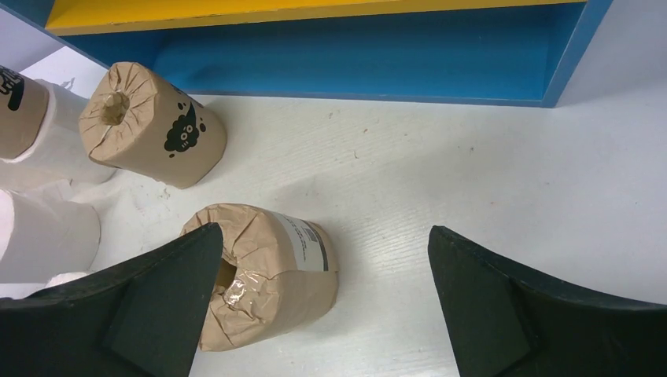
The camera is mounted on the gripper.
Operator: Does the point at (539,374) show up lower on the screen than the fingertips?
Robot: Yes.
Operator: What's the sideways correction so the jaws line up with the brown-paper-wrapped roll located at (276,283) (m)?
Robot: Around 0.033 m to the left.
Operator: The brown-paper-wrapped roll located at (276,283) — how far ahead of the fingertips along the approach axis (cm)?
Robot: Around 1.6 cm forward.
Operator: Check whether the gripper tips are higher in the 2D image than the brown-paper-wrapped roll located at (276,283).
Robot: Yes.
